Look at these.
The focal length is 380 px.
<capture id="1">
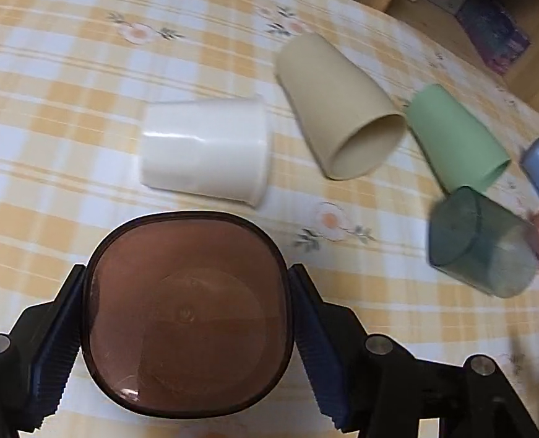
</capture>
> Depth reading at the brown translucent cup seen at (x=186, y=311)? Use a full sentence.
The depth at the brown translucent cup seen at (x=186, y=311) is 9.5 centimetres.
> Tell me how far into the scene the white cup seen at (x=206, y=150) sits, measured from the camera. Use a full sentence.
The white cup seen at (x=206, y=150) is at a depth of 19.3 centimetres.
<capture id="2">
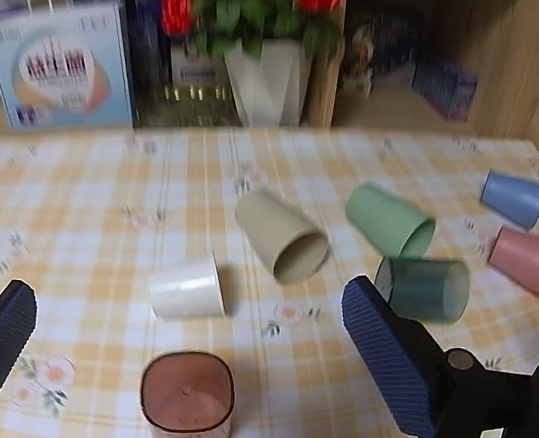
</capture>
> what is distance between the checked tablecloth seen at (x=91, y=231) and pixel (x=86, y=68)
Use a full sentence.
The distance separating the checked tablecloth seen at (x=91, y=231) and pixel (x=86, y=68) is roughly 35.2 centimetres.
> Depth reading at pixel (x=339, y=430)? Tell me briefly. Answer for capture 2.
The distance from the camera to pixel (x=339, y=430) is 30.3 centimetres.
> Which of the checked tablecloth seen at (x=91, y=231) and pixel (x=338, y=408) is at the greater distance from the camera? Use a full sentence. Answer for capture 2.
From the camera's viewpoint, the farther of the checked tablecloth seen at (x=91, y=231) and pixel (x=338, y=408) is the checked tablecloth seen at (x=91, y=231).
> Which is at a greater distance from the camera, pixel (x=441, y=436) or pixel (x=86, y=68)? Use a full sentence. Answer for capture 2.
Of pixel (x=441, y=436) and pixel (x=86, y=68), the more distant from the viewpoint is pixel (x=86, y=68).
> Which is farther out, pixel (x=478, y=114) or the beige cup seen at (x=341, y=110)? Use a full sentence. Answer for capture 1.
Depth comparison of pixel (x=478, y=114) and the beige cup seen at (x=341, y=110): the farther is pixel (x=478, y=114).
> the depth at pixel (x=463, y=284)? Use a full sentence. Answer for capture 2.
The estimated depth of pixel (x=463, y=284) from the camera is 35.5 centimetres.
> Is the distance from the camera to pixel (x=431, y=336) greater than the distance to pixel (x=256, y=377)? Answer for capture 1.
yes
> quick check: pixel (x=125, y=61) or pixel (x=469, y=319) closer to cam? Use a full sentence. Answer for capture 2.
Of the two, pixel (x=125, y=61) and pixel (x=469, y=319), the one nearest the camera is pixel (x=469, y=319).
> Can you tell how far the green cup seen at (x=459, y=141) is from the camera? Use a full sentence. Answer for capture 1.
The green cup seen at (x=459, y=141) has a depth from the camera of 30.8 centimetres.
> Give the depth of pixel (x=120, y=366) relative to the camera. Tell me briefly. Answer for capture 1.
Pixel (x=120, y=366) has a depth from the camera of 8.7 centimetres.
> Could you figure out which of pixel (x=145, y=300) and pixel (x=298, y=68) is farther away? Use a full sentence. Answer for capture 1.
Checking pixel (x=145, y=300) against pixel (x=298, y=68), the farther from the camera turns out to be pixel (x=298, y=68).
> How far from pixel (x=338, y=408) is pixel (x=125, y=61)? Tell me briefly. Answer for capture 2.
The straight-line distance between pixel (x=125, y=61) and pixel (x=338, y=408) is 63.2 centimetres.
